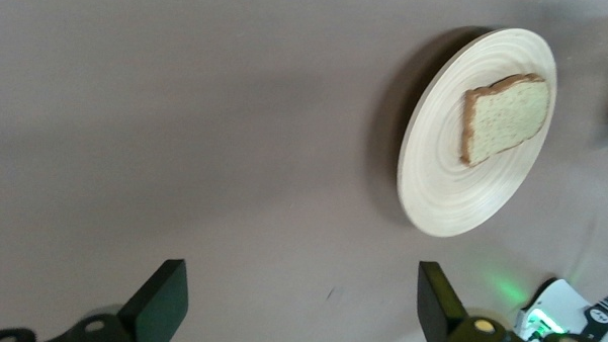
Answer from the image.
The plate at 445,182 is positioned to the gripper's right.
The plate at 445,182 lies ahead of the gripper tips, along the gripper axis, by 0.387 m.
